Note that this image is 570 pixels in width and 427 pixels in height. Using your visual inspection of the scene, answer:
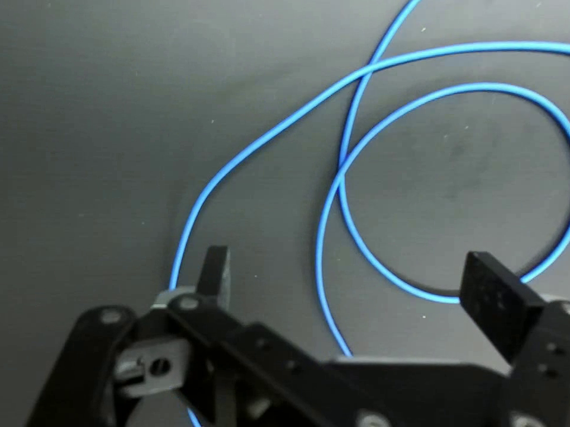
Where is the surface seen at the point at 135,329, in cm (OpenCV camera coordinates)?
(-3.7, 2.9, 10.6)

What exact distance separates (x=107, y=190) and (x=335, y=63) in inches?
8.61

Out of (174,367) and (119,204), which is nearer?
(174,367)

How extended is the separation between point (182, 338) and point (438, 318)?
372 mm

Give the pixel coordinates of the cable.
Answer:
[478,87]

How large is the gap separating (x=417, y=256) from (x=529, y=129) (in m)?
0.142

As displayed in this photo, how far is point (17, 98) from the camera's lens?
1.127 feet

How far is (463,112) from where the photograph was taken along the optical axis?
36.9 cm

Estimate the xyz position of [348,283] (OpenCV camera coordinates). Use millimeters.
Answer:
(59, 66, 412)

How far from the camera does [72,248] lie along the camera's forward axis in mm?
385

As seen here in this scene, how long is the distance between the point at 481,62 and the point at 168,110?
0.255 meters

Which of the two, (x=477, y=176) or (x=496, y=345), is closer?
(x=496, y=345)

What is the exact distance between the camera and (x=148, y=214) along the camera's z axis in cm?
37.9

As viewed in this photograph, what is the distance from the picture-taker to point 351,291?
414mm

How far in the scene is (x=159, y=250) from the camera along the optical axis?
390 mm

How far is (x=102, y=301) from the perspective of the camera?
40.3 cm

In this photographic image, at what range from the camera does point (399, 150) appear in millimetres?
375
